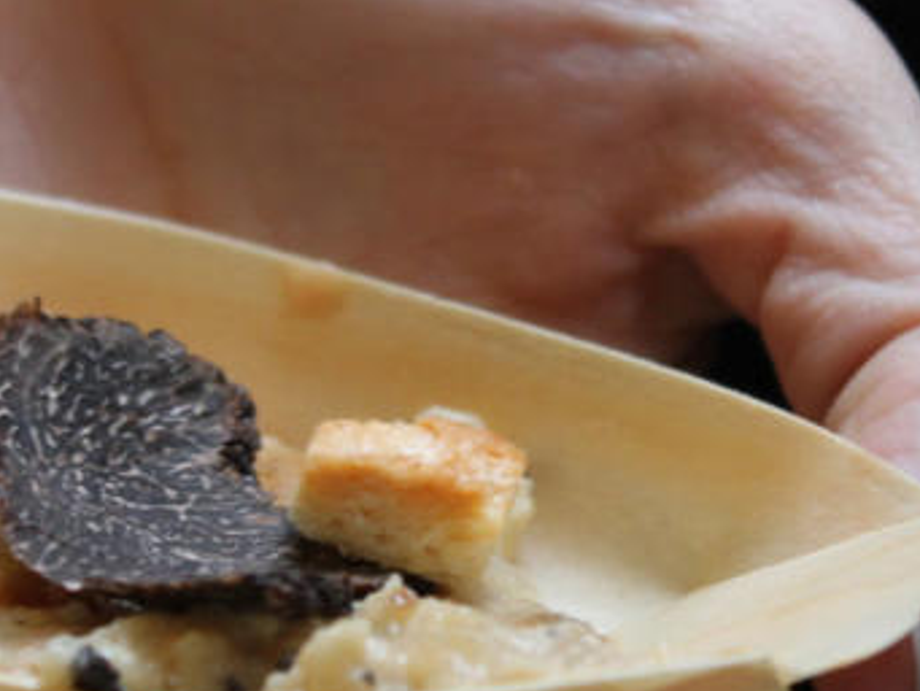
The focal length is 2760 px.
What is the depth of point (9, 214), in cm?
22.0
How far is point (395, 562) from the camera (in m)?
0.19
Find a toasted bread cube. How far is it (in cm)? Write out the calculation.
Pixel: (414, 495)
Edge pixels: (300, 479), (524, 508)
Apparent size = √((524 − 300)² + (508 − 479)²) = 226 px
Actual size ≈ 1.5 cm
Distance = focal length × actual size / apparent size = 2760 × 1.5 / 226 = 18.3 cm
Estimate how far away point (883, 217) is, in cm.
19.0
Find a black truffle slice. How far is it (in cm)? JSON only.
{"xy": [101, 465], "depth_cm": 19.5}
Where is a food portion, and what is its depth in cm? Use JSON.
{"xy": [168, 533], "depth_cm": 18.7}
